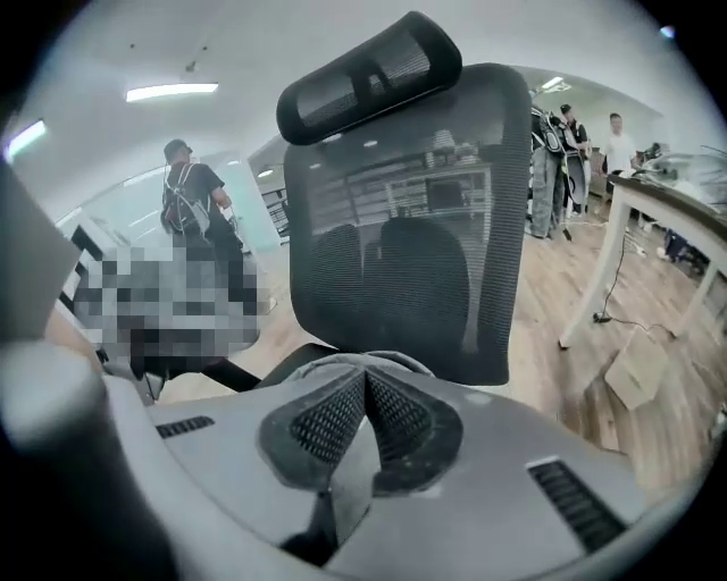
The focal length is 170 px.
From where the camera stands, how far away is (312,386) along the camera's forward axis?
80mm

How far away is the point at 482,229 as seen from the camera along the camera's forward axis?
0.19m

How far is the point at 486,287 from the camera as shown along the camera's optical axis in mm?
203

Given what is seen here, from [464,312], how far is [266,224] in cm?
445.6

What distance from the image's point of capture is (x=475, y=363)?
0.750 ft

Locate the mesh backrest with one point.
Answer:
[409, 238]

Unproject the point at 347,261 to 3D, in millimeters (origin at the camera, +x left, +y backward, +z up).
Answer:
(35, -319, 46)

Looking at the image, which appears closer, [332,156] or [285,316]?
[332,156]

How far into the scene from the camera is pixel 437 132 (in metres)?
0.18

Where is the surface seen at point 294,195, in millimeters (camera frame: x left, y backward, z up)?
(171, -368, 217)

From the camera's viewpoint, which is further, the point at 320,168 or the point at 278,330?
the point at 278,330

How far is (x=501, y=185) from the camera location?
0.538 ft

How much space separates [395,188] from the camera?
0.793 feet

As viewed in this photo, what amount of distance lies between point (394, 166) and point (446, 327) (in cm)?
26.2

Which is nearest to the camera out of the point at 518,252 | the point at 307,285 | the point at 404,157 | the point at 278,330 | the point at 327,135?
the point at 518,252

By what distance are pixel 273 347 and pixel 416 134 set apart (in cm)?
151.3

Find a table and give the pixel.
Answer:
(670, 204)

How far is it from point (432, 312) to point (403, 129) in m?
0.29

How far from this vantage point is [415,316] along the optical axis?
10.60 inches
